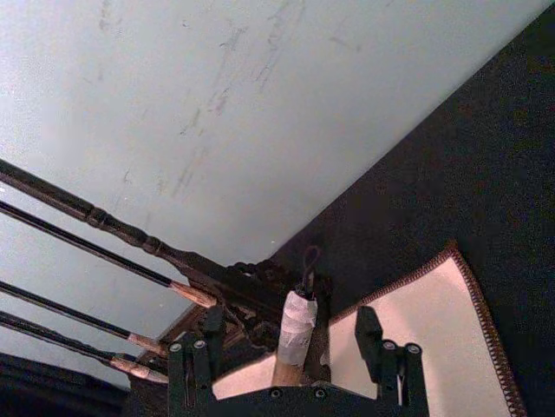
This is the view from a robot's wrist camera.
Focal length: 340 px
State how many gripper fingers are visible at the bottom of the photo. There are two gripper fingers visible.
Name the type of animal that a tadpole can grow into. A tadpole can grow into a frog or a toad.
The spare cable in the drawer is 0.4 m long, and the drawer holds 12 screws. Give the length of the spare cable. The spare cable is 0.4 m long.
What depth would a depth sensor at the camera report for the taped brush @ (x=294, y=326), in meters? Roughly is fine. 0.14
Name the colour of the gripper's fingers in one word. Black
Distance between pixel (x=94, y=334) and the taped brush @ (x=294, y=326) please
Give it in meters. Roughly is fine. 0.79
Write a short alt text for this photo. A gripper reaches towards a wooden rod wrapped in tape, beside a dark carved rack and a pale mat with a stitched edge.
